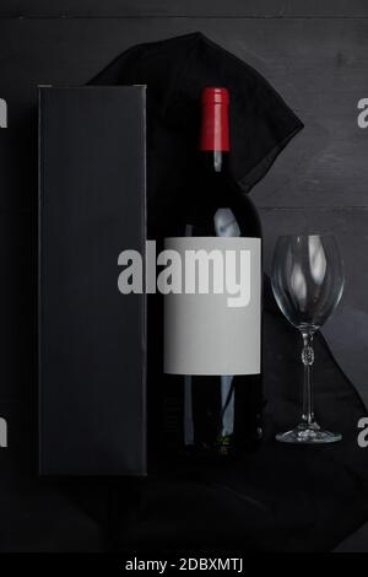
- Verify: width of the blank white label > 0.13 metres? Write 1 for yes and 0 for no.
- 0
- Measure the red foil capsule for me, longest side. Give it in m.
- 0.06 metres
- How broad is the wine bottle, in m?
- 0.09 metres
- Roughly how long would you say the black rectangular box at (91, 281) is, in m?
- 0.35 metres
